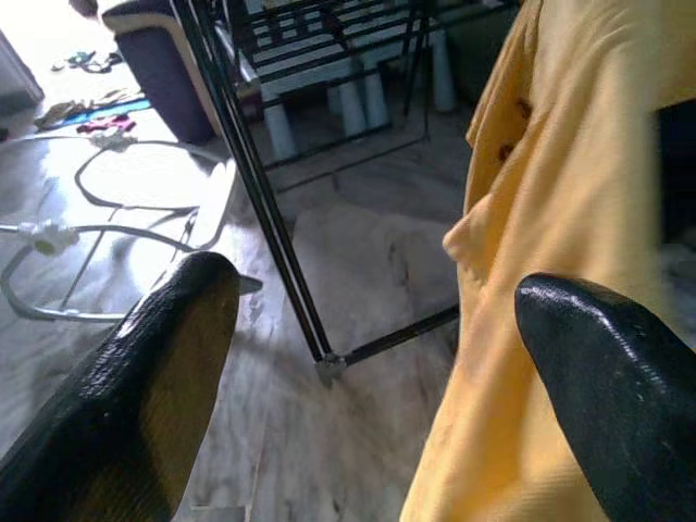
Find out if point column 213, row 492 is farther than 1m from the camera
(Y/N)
N
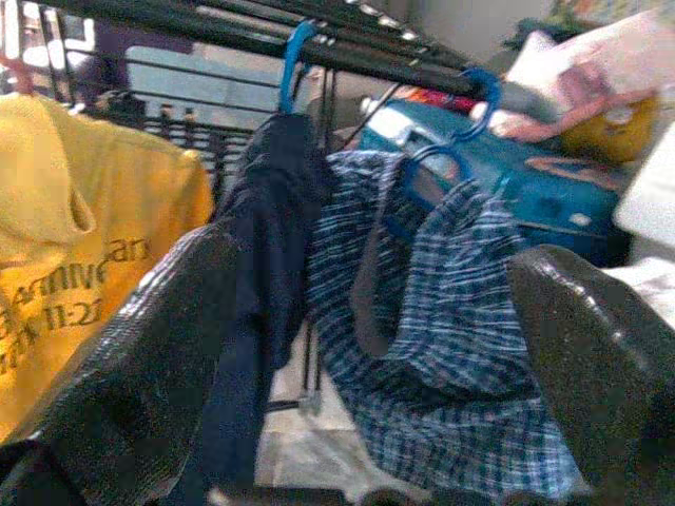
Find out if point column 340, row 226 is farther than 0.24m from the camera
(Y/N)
Y
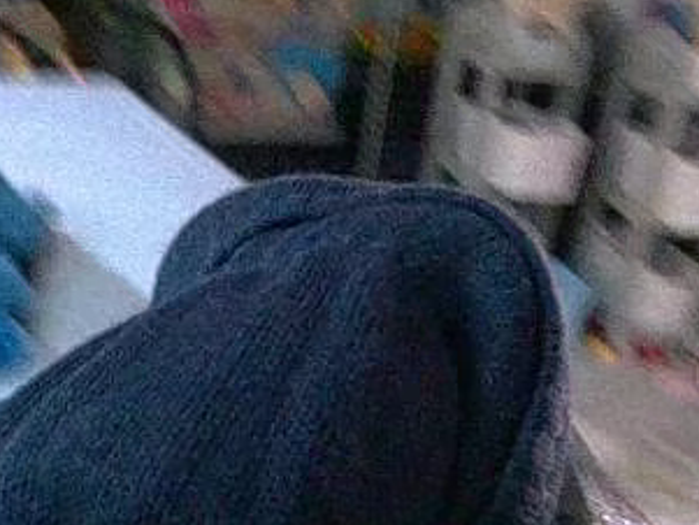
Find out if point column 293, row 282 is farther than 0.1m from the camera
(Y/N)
N
